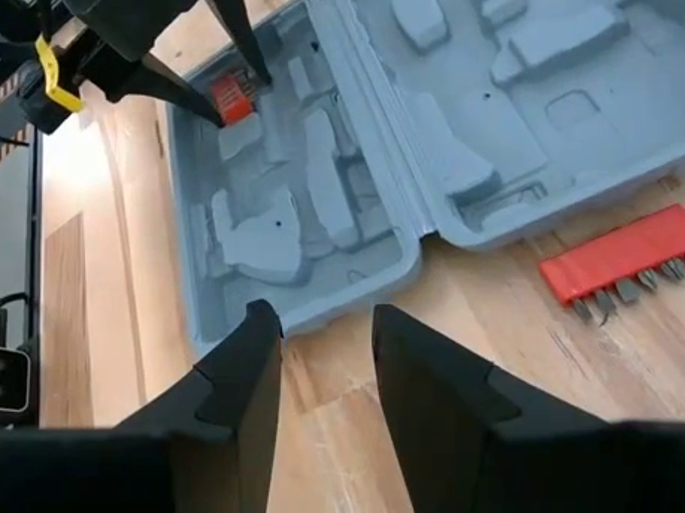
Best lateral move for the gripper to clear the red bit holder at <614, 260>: left.
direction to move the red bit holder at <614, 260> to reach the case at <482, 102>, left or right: left
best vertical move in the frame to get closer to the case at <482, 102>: up
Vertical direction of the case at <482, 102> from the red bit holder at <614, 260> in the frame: up
